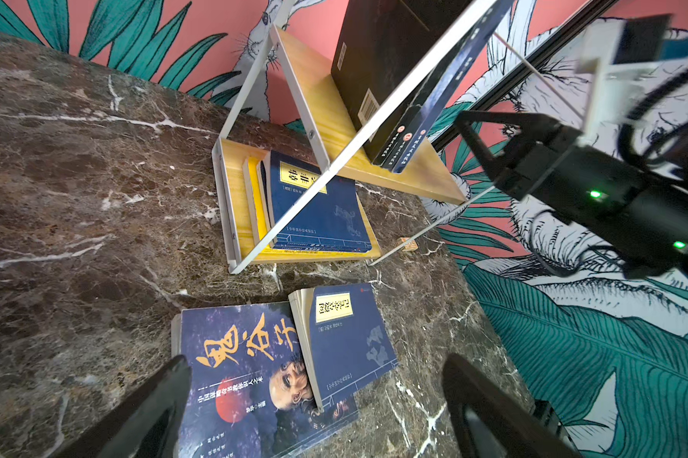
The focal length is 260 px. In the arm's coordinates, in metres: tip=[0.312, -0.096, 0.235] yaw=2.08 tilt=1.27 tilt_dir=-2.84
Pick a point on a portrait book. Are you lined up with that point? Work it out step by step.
Portrait book: pixel (251, 414)
Going straight down, the gripper lands at: (173, 432)
Offset right in the image ~ 0.065 m
Offset up in the image ~ 0.016 m
Image right, in the arm's axes = (cos(yaw), sin(yaw)) = (cos(2.08), sin(2.08)) = (-0.487, 0.873)
Image up, in the arm's axes = (-sin(yaw), cos(yaw)) = (-0.873, -0.487)
Move = offset right * image right + offset up * image up = 0.065 * (-0.487, 0.873) + 0.016 * (-0.873, -0.487) = (-0.046, 0.049) m
Target = tip + move = (0.312, -0.096) + (-0.046, 0.049) = (0.266, -0.047) m
Distance to move = sqrt((-0.046)**2 + 0.049**2) = 0.067 m
Lined up (within 0.02 m)? 0.067 >= 0.02, so no
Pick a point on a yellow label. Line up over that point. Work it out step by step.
Yellow label: pixel (333, 305)
Going straight down, the gripper lands at: (173, 432)
Offset right in the image ~ 0.160 m
Offset up in the image ~ 0.140 m
Image right, in the arm's axes = (cos(yaw), sin(yaw)) = (cos(2.08), sin(2.08)) = (-0.487, 0.873)
Image up, in the arm's axes = (-sin(yaw), cos(yaw)) = (-0.873, -0.487)
Move = offset right * image right + offset up * image up = 0.160 * (-0.487, 0.873) + 0.140 * (-0.873, -0.487) = (-0.200, 0.071) m
Target = tip + move = (0.312, -0.096) + (-0.200, 0.071) = (0.112, -0.025) m
Distance to move = sqrt((-0.200)**2 + 0.071**2) = 0.212 m
Lined up to begin with (within 0.02 m)? 0.212 >= 0.02, so no
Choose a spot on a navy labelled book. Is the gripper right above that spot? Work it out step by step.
Navy labelled book: pixel (348, 353)
Going straight down, the gripper lands at: (173, 432)
Offset right in the image ~ 0.193 m
Offset up in the image ~ 0.088 m
Image right, in the arm's axes = (cos(yaw), sin(yaw)) = (cos(2.08), sin(2.08)) = (-0.487, 0.873)
Image up, in the arm's axes = (-sin(yaw), cos(yaw)) = (-0.873, -0.487)
Move = offset right * image right + offset up * image up = 0.193 * (-0.487, 0.873) + 0.088 * (-0.873, -0.487) = (-0.171, 0.126) m
Target = tip + move = (0.312, -0.096) + (-0.171, 0.126) = (0.141, 0.030) m
Distance to move = sqrt((-0.171)**2 + 0.126**2) = 0.212 m
Lined up (within 0.02 m)? 0.212 >= 0.02, so no
